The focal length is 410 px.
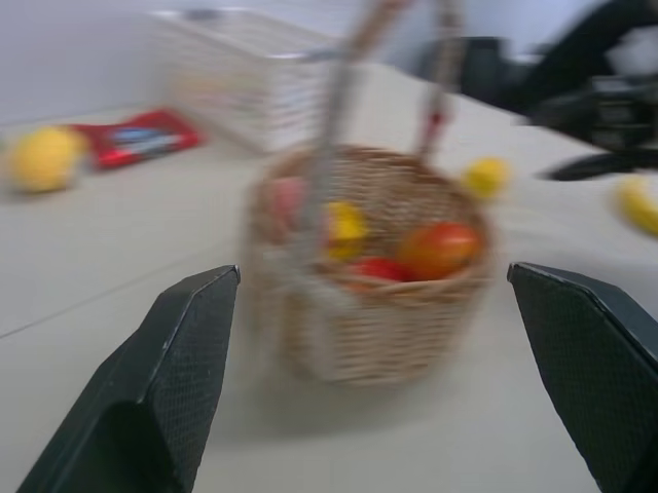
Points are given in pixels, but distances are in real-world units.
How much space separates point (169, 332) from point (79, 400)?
0.049 ft

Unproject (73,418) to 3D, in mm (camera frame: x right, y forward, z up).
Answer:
(-35, 54, -23)

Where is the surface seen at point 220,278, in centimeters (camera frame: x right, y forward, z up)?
(-2.3, 8.7, -0.7)

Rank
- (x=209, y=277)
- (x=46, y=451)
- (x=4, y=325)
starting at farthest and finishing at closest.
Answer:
1. (x=4, y=325)
2. (x=209, y=277)
3. (x=46, y=451)

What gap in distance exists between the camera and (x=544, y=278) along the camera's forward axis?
0.087 metres

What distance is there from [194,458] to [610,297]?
3.09 inches

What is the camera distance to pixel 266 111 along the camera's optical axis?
0.540 metres

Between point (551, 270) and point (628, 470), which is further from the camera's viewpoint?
point (551, 270)

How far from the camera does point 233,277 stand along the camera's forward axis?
0.314 feet

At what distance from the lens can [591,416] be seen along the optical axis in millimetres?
71

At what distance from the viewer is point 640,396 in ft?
0.202

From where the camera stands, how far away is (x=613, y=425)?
0.216 feet

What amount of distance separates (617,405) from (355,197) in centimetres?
33.0

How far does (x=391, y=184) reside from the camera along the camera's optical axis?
0.383m

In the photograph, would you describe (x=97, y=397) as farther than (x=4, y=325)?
No

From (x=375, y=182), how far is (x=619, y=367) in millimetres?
327

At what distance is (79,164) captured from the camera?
46.9 centimetres

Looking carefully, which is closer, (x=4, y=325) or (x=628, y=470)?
(x=628, y=470)

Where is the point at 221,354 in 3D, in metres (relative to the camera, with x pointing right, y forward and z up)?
(-0.023, 0.086, -0.023)

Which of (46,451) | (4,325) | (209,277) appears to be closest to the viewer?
(46,451)

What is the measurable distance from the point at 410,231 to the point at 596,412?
324mm

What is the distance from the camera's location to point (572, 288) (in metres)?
0.077
